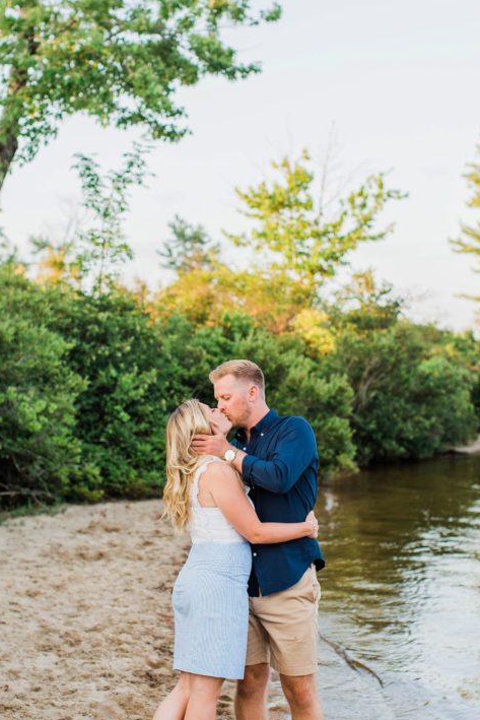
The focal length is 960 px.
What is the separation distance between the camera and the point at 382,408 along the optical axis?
23773 millimetres

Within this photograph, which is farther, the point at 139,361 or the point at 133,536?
the point at 139,361

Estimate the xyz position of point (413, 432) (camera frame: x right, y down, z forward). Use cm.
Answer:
(434, 180, 2421)

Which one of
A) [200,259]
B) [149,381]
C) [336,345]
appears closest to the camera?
[149,381]

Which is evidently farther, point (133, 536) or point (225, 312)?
point (225, 312)

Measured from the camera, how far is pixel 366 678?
764 centimetres

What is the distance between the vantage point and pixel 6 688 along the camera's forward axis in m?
6.29

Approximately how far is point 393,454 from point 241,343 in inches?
345

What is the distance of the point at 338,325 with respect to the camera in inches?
952

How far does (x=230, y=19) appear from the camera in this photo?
20.2m

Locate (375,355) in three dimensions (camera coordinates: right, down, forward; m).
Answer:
(3.30, -0.10, 23.39)

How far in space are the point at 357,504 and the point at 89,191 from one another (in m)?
7.19

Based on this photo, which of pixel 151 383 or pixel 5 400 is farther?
pixel 151 383

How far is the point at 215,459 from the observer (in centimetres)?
479

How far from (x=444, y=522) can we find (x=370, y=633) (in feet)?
21.1

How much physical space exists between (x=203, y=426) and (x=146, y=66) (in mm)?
14859

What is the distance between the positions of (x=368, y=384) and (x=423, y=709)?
652 inches

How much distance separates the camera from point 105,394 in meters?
15.1

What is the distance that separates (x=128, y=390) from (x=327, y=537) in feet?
12.6

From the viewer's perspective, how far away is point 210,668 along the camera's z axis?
15.5ft

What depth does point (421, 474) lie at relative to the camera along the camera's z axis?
21857 mm

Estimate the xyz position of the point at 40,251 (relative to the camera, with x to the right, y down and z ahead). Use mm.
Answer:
(-7349, -3992, 35315)

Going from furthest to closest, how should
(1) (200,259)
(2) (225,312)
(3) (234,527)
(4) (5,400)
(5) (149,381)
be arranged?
(1) (200,259) → (2) (225,312) → (5) (149,381) → (4) (5,400) → (3) (234,527)
